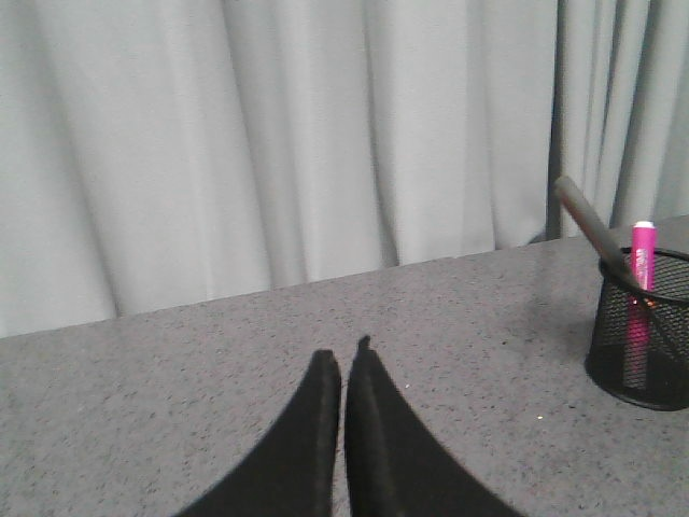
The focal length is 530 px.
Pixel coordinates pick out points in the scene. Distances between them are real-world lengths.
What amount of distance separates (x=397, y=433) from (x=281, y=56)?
1.554ft

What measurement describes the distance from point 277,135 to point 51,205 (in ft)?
0.707

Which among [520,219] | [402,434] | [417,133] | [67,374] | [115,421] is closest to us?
[402,434]

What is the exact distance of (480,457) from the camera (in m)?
0.358

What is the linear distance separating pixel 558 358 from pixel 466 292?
0.127 m

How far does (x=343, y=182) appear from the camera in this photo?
0.566 meters

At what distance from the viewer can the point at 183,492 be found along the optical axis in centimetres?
33.7

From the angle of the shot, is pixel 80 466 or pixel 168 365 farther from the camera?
pixel 168 365

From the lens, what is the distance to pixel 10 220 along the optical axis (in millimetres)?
466

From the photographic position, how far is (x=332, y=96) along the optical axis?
1.715 ft

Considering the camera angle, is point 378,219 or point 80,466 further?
point 378,219

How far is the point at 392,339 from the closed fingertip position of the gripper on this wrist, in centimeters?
37.5

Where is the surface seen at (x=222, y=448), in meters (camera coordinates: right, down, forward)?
(-0.085, 0.146, 0.369)

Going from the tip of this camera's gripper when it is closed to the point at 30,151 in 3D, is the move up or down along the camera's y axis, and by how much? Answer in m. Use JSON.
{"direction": "up", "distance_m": 0.106}

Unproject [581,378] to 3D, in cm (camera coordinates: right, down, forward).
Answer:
(19.0, 11.3, 42.9)

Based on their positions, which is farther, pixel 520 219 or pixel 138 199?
pixel 520 219

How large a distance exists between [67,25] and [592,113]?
1.887 feet

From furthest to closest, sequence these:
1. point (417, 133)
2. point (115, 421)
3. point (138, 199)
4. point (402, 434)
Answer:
point (417, 133) > point (138, 199) > point (115, 421) > point (402, 434)

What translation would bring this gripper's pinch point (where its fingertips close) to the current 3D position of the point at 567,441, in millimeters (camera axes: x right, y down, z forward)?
(154, 107, 252)

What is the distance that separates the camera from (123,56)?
0.472 meters

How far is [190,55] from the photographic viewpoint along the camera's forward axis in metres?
0.451

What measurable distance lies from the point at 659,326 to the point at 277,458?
1.232 feet

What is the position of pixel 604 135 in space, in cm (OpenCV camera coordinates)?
(33.6, -13.2, 69.3)

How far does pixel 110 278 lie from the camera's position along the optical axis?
0.538m

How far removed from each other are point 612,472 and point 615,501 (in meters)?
0.024

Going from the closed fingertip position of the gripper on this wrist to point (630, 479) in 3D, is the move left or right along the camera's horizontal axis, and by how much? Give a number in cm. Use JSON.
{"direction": "right", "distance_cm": 18.0}

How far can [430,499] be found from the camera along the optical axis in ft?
0.208
